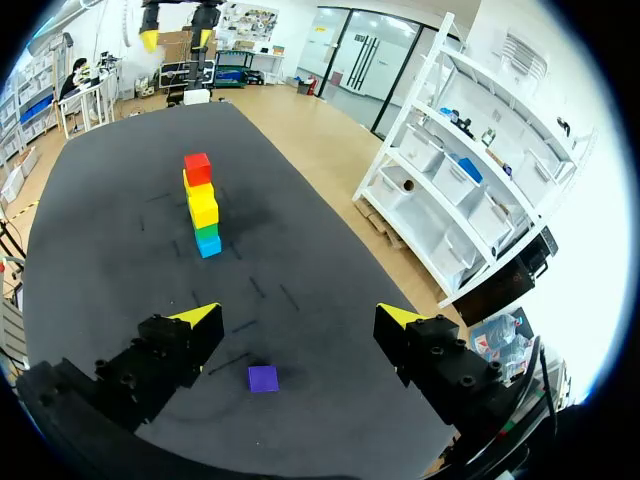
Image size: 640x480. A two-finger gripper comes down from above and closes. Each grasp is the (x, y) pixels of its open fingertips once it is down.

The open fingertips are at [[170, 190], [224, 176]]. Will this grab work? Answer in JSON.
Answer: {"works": true}

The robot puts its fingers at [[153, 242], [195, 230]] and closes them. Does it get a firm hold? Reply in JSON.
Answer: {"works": false, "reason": "finger_hits_object"}

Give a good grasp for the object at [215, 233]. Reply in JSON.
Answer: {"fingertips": [[179, 191], [219, 183]]}

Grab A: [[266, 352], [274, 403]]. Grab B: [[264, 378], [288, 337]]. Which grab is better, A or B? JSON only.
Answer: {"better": "A", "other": "finger_hits_object"}

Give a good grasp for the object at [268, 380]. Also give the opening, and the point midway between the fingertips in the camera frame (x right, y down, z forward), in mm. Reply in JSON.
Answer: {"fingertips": [[238, 378], [282, 377]], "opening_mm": 52, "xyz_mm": [-53, 169, 198]}

